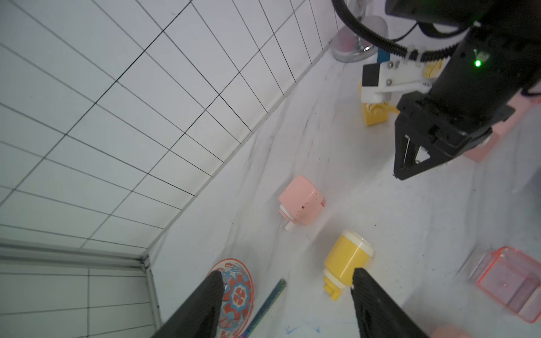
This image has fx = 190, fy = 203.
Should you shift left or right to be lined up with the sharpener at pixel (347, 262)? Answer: Right
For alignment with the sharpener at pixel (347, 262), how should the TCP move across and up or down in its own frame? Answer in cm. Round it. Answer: Right 9 cm; down 12 cm
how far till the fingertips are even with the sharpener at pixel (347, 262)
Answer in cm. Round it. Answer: ~11 cm
